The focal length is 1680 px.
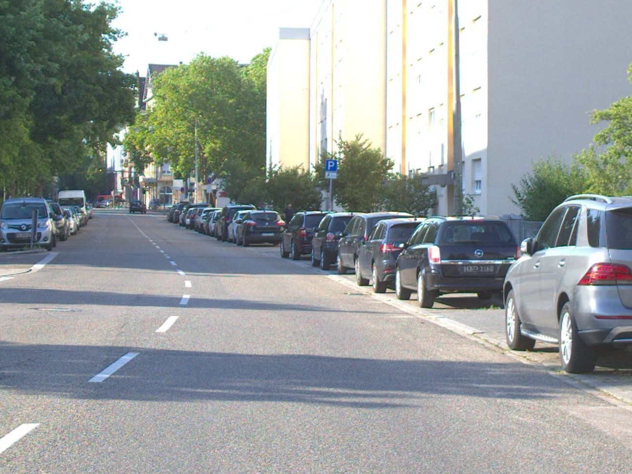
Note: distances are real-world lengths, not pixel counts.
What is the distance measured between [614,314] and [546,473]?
5.74 metres

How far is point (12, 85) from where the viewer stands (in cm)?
4370

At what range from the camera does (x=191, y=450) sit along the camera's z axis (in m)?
10.6

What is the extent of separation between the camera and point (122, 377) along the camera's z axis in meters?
15.1

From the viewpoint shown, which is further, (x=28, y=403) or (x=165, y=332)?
(x=165, y=332)

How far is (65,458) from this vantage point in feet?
33.3

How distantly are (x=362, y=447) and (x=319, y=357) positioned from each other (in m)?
6.97

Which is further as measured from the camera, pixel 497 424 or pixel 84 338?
pixel 84 338

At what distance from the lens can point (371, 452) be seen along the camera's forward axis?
10.8m

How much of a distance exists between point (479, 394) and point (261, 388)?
191 cm

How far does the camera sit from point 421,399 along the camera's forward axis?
561 inches

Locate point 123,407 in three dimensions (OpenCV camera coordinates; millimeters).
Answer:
(-1474, 1296, 12851)

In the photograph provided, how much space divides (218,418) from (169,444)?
4.86ft

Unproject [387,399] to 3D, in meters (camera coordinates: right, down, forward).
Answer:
(0.60, 1.36, 14.11)

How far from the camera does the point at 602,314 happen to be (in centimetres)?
1584

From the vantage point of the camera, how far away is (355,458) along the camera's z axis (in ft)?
34.4

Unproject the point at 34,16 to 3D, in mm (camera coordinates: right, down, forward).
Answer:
(-7599, -5915, 45186)

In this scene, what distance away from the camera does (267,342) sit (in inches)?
771

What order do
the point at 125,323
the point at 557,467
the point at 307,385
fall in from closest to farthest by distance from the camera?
the point at 557,467
the point at 307,385
the point at 125,323

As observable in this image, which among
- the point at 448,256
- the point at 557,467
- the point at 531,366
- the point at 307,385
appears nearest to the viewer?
the point at 557,467

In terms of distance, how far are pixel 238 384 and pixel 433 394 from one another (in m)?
1.76

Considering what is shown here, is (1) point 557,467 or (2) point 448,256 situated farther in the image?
(2) point 448,256

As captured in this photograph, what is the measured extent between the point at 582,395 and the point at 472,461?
14.8 feet
